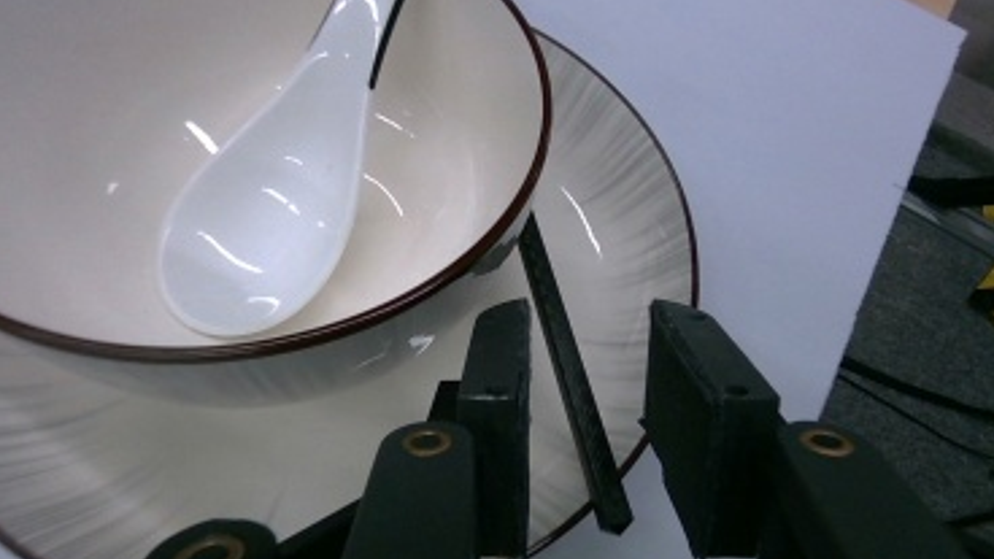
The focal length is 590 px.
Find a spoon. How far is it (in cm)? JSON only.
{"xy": [260, 217], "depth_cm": 13.8}
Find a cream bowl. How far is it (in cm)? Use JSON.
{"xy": [125, 76], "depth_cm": 13.2}
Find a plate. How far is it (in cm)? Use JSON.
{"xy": [109, 463], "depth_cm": 12.5}
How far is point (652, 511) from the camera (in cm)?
14.7
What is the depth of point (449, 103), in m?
0.14
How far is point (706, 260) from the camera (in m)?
0.19
